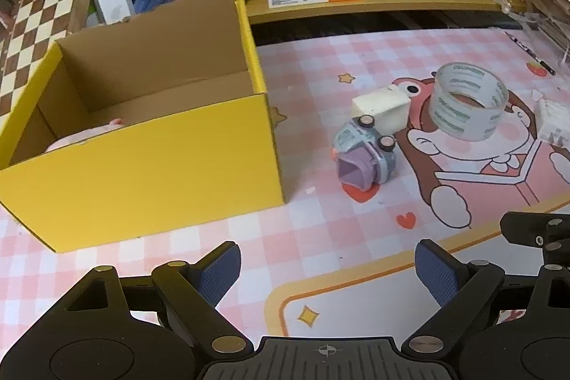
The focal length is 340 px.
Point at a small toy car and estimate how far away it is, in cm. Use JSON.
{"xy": [364, 153], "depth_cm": 27.1}
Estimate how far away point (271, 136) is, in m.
0.216
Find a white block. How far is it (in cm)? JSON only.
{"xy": [386, 104], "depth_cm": 30.2}
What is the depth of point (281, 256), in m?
0.249
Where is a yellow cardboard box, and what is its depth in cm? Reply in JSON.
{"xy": [191, 157], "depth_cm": 20.7}
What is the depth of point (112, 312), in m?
0.063
